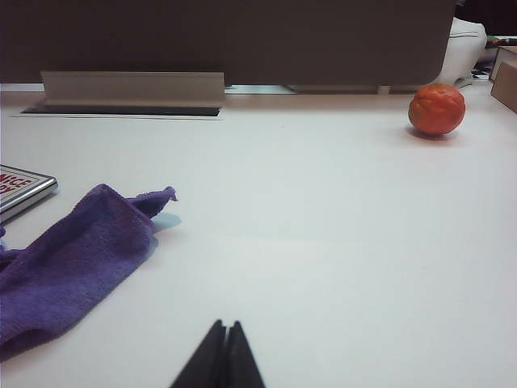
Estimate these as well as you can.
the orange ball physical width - 7 cm
